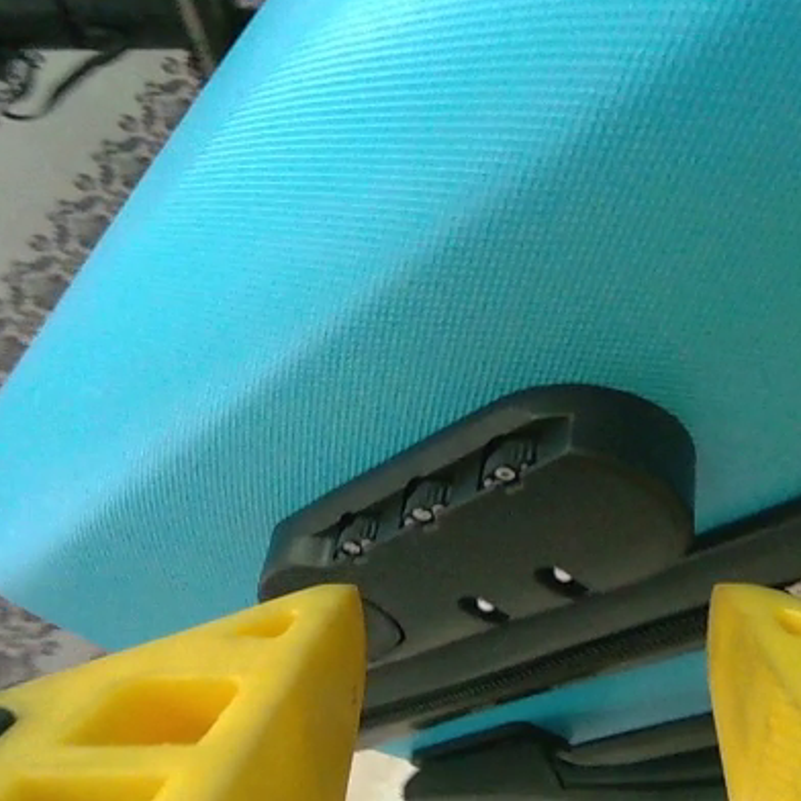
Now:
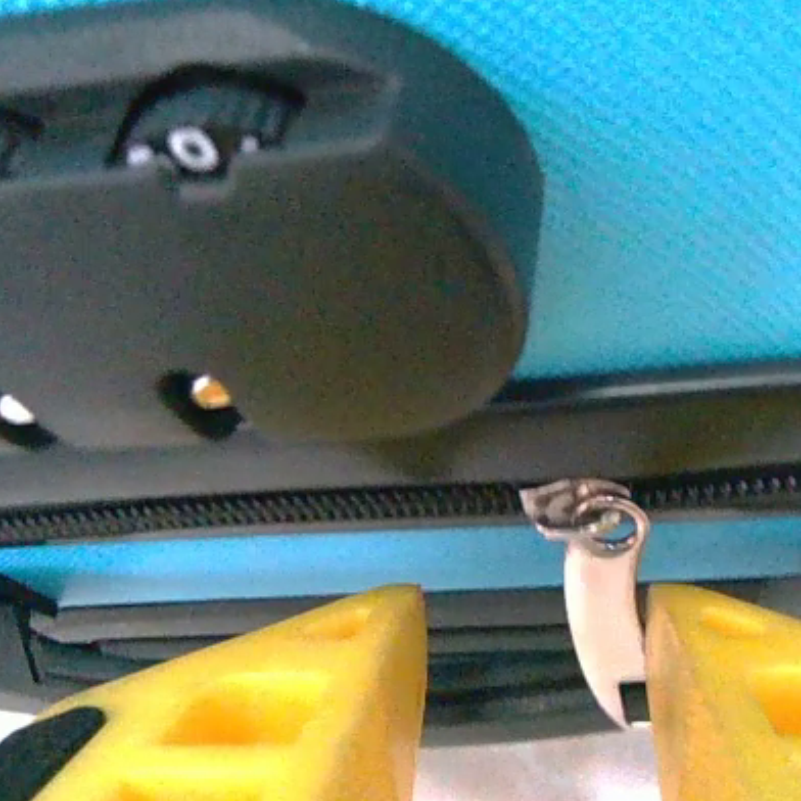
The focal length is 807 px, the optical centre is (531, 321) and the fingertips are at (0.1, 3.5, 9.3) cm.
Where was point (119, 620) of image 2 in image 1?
[618, 747]
